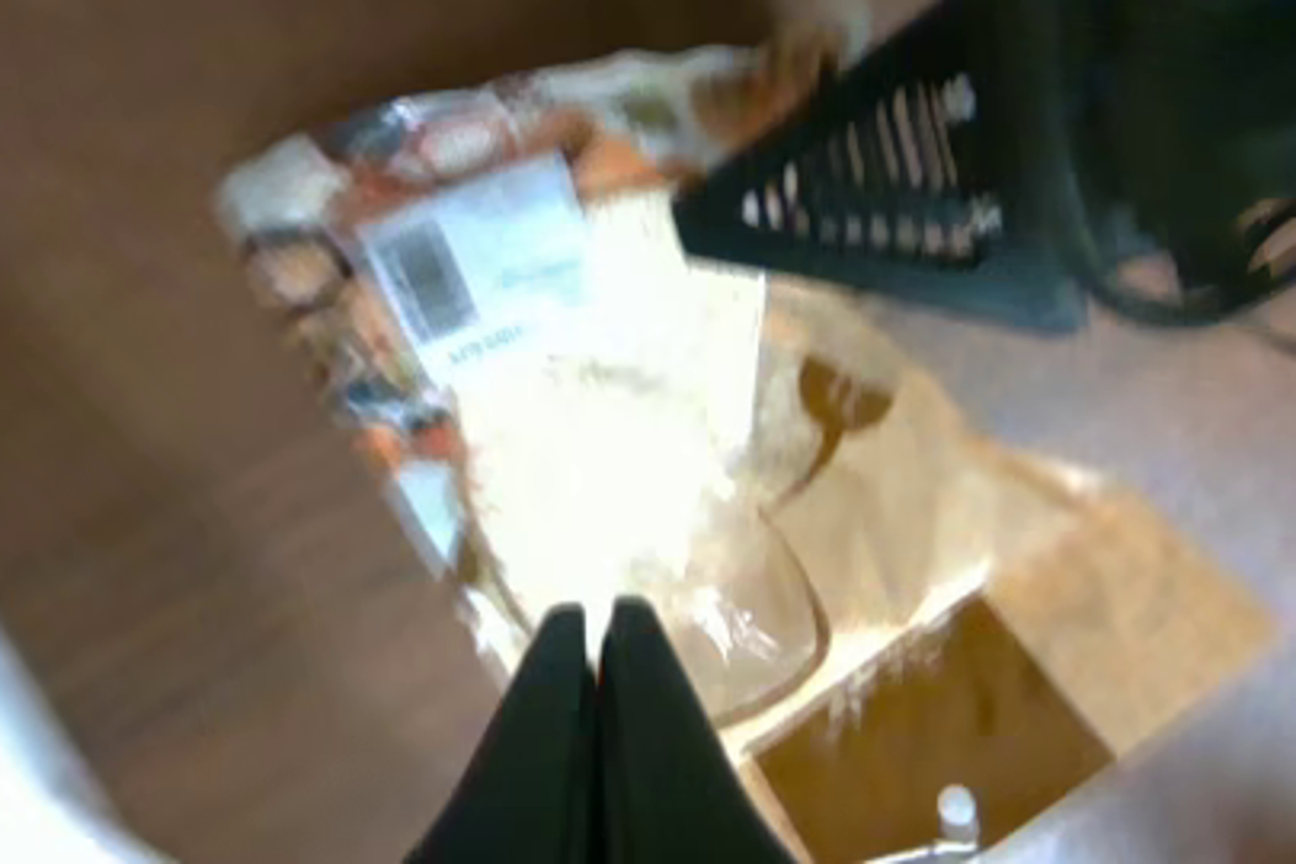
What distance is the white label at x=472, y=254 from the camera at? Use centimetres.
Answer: Around 21.8 centimetres.
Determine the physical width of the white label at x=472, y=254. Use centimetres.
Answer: roughly 4.4 centimetres
